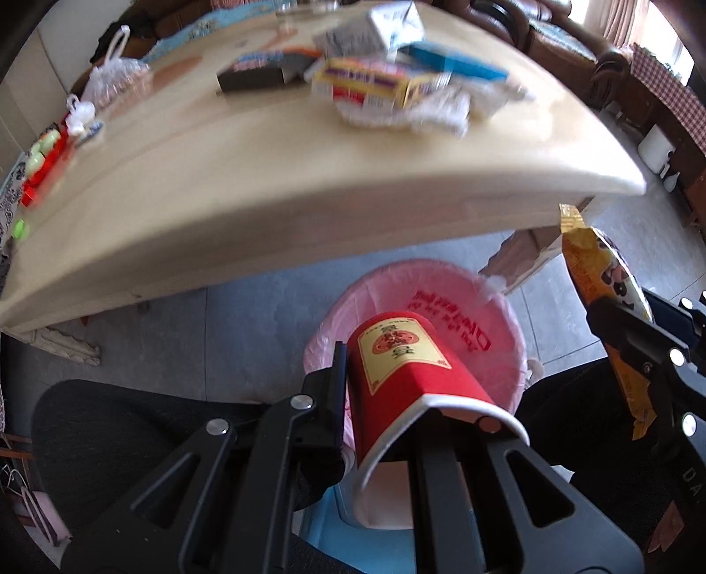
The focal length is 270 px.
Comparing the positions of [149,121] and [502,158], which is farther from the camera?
[149,121]

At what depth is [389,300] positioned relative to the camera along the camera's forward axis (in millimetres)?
386

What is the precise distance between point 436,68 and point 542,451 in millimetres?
424

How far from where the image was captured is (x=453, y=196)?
160mm

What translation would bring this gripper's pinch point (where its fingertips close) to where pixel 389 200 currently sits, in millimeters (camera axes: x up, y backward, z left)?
(84, -24, -22)

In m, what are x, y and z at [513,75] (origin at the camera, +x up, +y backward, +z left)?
(0.249, -0.209, -0.192)

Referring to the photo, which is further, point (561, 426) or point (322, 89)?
point (561, 426)

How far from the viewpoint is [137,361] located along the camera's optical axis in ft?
1.846

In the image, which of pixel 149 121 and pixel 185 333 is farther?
pixel 185 333

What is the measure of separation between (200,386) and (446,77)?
704mm

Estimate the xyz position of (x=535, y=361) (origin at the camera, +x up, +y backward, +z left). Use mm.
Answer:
(-162, -460, -383)

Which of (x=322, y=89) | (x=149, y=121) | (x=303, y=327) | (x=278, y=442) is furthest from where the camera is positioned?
(x=303, y=327)

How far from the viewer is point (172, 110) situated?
8.13 inches

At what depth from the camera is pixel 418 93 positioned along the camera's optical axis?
0.139m

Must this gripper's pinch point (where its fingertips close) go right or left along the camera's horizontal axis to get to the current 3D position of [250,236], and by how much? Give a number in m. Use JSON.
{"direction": "left", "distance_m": 0.064}

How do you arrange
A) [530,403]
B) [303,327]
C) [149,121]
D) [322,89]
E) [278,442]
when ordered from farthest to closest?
[303,327] → [530,403] → [149,121] → [322,89] → [278,442]

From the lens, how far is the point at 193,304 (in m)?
0.615

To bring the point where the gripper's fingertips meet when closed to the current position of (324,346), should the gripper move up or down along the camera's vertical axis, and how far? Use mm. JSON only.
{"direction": "down", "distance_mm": 34}

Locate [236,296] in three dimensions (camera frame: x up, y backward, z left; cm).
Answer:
(-2.9, -61.7, 28.2)

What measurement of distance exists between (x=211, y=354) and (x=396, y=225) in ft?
1.871

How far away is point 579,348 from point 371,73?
751mm

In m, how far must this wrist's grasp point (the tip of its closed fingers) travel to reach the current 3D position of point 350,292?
0.187

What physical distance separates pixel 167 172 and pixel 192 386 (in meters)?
0.562

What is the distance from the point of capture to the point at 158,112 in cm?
21.3

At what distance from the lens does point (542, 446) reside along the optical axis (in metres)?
0.237

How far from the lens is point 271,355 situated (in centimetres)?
56.2

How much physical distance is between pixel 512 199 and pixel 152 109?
1.350 ft
